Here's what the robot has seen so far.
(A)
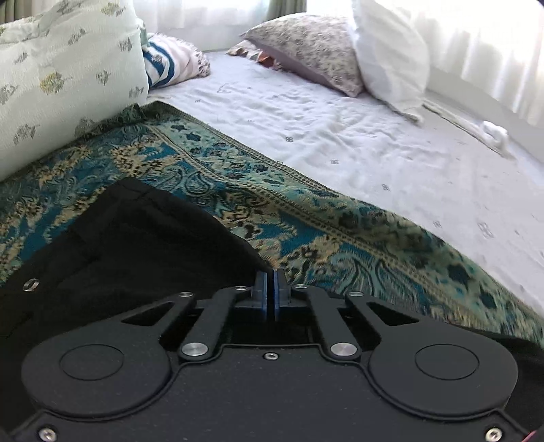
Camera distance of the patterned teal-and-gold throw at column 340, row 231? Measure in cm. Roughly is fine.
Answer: 24
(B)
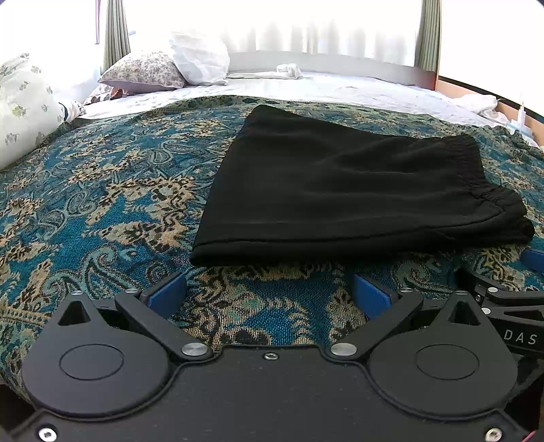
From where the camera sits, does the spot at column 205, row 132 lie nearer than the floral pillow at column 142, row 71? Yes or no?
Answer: Yes.
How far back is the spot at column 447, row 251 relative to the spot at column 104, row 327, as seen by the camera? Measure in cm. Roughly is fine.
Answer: 10
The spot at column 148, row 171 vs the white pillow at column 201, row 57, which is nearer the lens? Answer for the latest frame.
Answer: spot at column 148, row 171
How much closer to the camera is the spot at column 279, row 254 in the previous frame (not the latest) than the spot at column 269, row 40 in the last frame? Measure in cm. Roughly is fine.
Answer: 111
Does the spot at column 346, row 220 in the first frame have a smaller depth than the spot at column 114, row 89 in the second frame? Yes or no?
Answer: Yes.
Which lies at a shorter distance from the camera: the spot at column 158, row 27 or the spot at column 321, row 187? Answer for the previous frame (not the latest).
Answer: spot at column 321, row 187
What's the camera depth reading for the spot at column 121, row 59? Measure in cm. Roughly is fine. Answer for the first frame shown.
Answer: 33
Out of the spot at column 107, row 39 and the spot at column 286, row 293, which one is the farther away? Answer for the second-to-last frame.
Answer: spot at column 107, row 39
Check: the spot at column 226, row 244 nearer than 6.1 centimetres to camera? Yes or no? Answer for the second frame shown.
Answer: No.
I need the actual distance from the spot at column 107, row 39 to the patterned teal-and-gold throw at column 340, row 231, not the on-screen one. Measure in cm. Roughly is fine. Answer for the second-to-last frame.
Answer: 48
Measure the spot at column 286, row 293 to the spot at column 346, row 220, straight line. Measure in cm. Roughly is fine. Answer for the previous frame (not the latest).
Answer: 14
